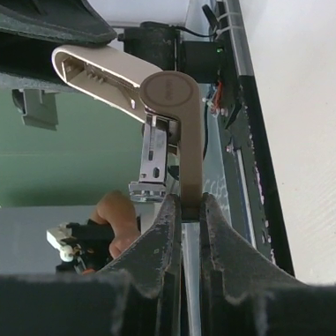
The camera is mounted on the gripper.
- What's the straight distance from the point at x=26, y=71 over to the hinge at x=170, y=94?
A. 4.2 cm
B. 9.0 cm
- B
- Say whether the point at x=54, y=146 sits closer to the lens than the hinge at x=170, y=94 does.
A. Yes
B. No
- B
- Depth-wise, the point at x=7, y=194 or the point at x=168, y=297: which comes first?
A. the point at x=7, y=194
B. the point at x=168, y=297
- B
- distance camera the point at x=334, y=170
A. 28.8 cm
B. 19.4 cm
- A
